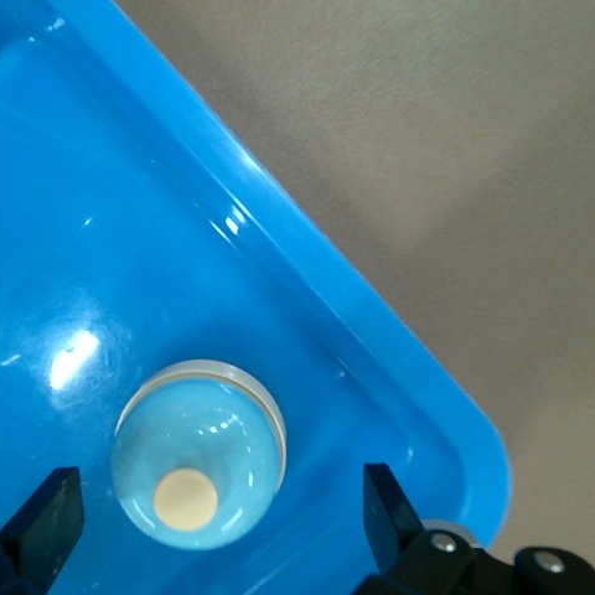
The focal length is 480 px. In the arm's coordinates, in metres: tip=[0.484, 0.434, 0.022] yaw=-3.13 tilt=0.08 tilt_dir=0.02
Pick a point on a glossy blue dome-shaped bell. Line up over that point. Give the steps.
Glossy blue dome-shaped bell: at (198, 455)
Going straight down, the gripper lands at: (221, 474)
Offset right in the picture ≈ -0.006 m
Offset up in the picture ≈ 0.011 m
Picture right, in the arm's axes = (cos(yaw), sin(yaw)) = (cos(-3.13), sin(-3.13)) = (-1.000, -0.012)
Picture up, in the arm's axes = (-sin(yaw), cos(yaw)) = (0.012, -1.000)
Move = offset right × picture right + offset up × picture up = -0.006 × (-1.000, -0.012) + 0.011 × (0.012, -1.000) = (0.006, -0.011) m
New position = tip + move = (0.484, 0.434) + (0.006, -0.011) = (0.490, 0.423) m
Length of the move = √(0.006² + (-0.011)²) = 0.013 m
Lined up already (within 0.02 m)? 0.013 < 0.02, so yes
